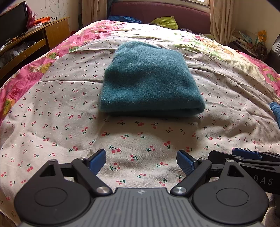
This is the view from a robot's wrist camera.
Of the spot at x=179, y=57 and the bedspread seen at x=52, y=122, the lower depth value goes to the bedspread seen at x=52, y=122.
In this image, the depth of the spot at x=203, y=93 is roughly 34.5 centimetres.
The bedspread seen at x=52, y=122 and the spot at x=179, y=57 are 37.4 centimetres apart.
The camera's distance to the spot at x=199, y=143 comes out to 24.2 centimetres.
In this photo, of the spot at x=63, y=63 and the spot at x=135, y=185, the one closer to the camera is the spot at x=135, y=185.
